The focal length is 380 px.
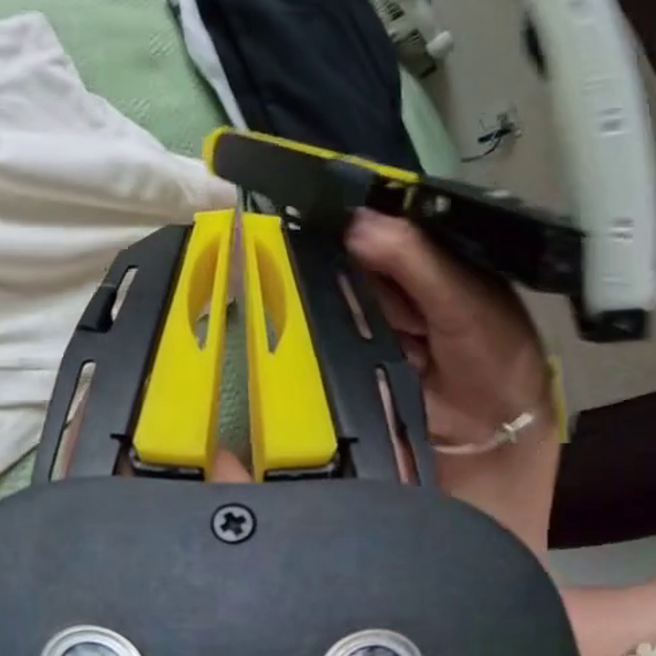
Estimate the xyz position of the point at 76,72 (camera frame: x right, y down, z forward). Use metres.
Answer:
(-0.224, -0.227, 0.237)

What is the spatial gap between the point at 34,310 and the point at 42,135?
14.4 cm

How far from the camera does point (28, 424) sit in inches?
8.28

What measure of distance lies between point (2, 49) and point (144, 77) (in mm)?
152

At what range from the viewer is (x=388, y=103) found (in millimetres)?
459

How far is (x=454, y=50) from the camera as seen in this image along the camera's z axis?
1120 millimetres

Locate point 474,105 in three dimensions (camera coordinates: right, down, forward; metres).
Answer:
(0.582, -0.769, 1.208)

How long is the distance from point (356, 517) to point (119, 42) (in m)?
0.444

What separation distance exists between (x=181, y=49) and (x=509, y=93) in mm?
1257

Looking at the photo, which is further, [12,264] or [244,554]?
[12,264]

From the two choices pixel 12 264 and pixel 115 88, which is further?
pixel 115 88

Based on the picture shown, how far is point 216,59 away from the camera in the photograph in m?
0.325

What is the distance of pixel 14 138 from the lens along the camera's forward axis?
0.196 m

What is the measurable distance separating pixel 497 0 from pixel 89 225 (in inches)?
58.24

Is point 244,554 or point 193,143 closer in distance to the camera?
point 244,554

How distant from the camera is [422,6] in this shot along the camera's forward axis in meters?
0.807

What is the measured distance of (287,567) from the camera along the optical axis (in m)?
0.052

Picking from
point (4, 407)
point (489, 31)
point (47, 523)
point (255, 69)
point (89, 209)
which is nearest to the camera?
point (47, 523)

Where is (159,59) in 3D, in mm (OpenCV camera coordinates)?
(-176, -290, 315)

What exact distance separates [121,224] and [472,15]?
143.2 centimetres

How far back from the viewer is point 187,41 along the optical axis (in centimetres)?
32.5

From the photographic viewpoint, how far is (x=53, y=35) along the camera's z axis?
0.216 m

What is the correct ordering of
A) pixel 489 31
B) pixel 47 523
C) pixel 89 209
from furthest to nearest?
pixel 489 31
pixel 89 209
pixel 47 523
